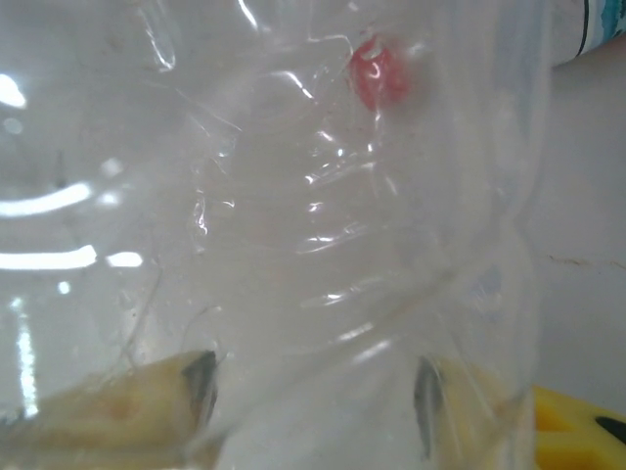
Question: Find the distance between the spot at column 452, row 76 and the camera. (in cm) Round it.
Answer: It's roughly 22 cm from the lens.

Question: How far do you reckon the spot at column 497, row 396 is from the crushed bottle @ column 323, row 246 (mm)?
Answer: About 143 mm.

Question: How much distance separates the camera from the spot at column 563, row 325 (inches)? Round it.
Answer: Maybe 7 in.

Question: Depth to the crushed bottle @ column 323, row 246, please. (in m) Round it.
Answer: 0.21 m.

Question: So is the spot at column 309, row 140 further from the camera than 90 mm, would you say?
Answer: yes

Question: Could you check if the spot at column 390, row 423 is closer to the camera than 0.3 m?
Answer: yes

